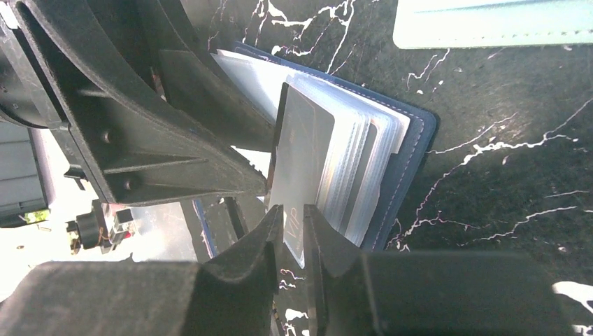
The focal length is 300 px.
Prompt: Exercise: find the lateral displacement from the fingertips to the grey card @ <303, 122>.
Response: 12 mm to the right

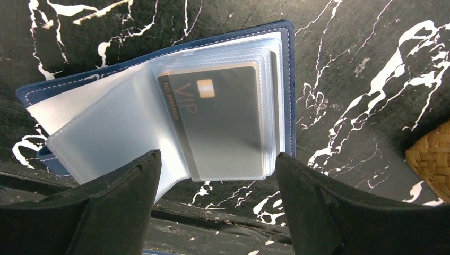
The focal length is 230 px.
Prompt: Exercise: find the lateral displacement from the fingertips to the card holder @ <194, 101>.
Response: 13 mm to the left

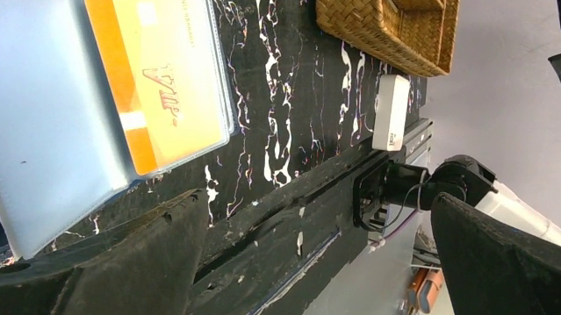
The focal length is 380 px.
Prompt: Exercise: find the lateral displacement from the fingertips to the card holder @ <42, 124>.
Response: 104 mm to the left

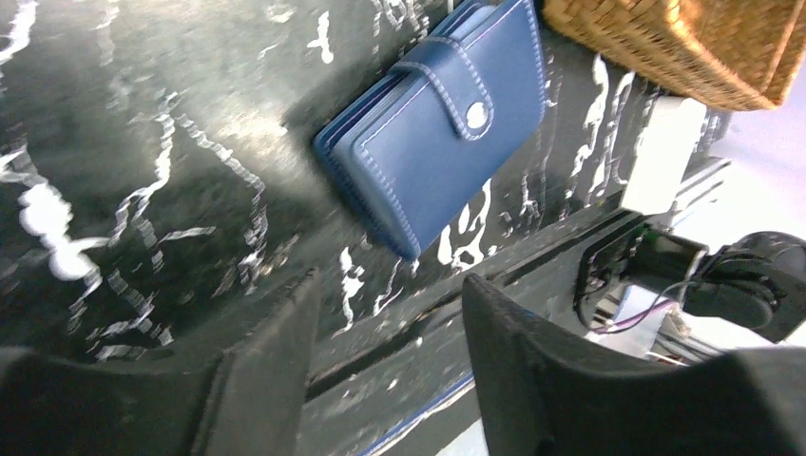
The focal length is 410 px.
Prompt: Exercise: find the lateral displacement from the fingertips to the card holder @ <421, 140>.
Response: 12 mm to the right

